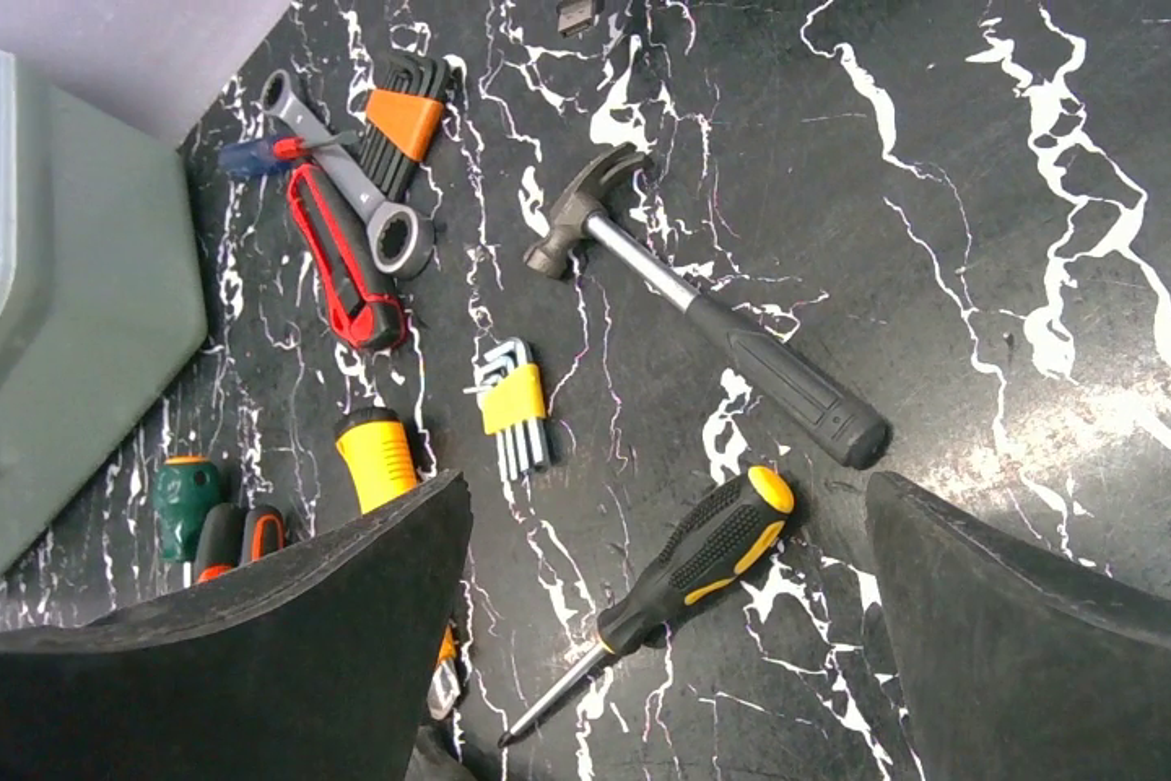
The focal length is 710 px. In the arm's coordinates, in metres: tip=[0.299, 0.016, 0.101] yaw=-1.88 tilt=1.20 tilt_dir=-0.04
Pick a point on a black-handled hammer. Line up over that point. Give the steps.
Black-handled hammer: pixel (716, 326)
Going straight down, the gripper lands at: (824, 514)
Error right in the image ~ -0.029 m
Error up in the image ~ 0.064 m
Image right, in the arm's axes = (cos(yaw), sin(yaw)) = (cos(-1.88), sin(-1.88)) = (-0.304, -0.953)
Image up, in the arm's axes = (-sin(yaw), cos(yaw)) = (0.953, -0.304)
Move = error right * image right + error up * image up = -0.029 * (-0.304, -0.953) + 0.064 * (0.953, -0.304) = (0.070, 0.008) m
Target = tip + move = (0.299, 0.016) + (0.070, 0.008) = (0.369, 0.024) m
Length of the move = sqrt(0.070**2 + 0.008**2) = 0.070 m
Lined up to begin with (within 0.02 m)? 0.070 >= 0.02, so no
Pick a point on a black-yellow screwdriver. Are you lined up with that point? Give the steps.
Black-yellow screwdriver: pixel (701, 562)
Going straight down, the gripper lands at: (824, 514)
Error right in the image ~ -0.031 m
Error up in the image ~ -0.014 m
Image right, in the arm's axes = (cos(yaw), sin(yaw)) = (cos(-1.88), sin(-1.88)) = (-0.304, -0.953)
Image up, in the arm's axes = (-sin(yaw), cos(yaw)) = (0.953, -0.304)
Move = error right * image right + error up * image up = -0.031 * (-0.304, -0.953) + (-0.014) * (0.953, -0.304) = (-0.004, 0.034) m
Target = tip + move = (0.299, 0.016) + (-0.004, 0.034) = (0.295, 0.050) m
Length of the move = sqrt((-0.004)**2 + 0.034**2) = 0.034 m
Lined up (within 0.02 m)? 0.034 >= 0.02, so no
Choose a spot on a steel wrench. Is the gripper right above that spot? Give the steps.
Steel wrench: pixel (350, 181)
Going straight down, the gripper lands at: (824, 514)
Error right in the image ~ -0.258 m
Error up in the image ~ 0.194 m
Image right, in the arm's axes = (cos(yaw), sin(yaw)) = (cos(-1.88), sin(-1.88)) = (-0.304, -0.953)
Image up, in the arm's axes = (-sin(yaw), cos(yaw)) = (0.953, -0.304)
Move = error right * image right + error up * image up = -0.258 * (-0.304, -0.953) + 0.194 * (0.953, -0.304) = (0.263, 0.187) m
Target = tip + move = (0.299, 0.016) + (0.263, 0.187) = (0.562, 0.203) m
Length of the move = sqrt(0.263**2 + 0.187**2) = 0.323 m
Lined up (within 0.02 m)? 0.323 >= 0.02, so no
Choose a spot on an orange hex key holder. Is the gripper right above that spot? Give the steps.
Orange hex key holder: pixel (405, 114)
Going straight down, the gripper lands at: (824, 514)
Error right in the image ~ -0.210 m
Error up in the image ~ 0.215 m
Image right, in the arm's axes = (cos(yaw), sin(yaw)) = (cos(-1.88), sin(-1.88)) = (-0.304, -0.953)
Image up, in the arm's axes = (-sin(yaw), cos(yaw)) = (0.953, -0.304)
Move = error right * image right + error up * image up = -0.210 * (-0.304, -0.953) + 0.215 * (0.953, -0.304) = (0.269, 0.135) m
Target = tip + move = (0.299, 0.016) + (0.269, 0.135) = (0.568, 0.151) m
Length of the move = sqrt(0.269**2 + 0.135**2) = 0.301 m
Lined up (within 0.02 m)? 0.301 >= 0.02, so no
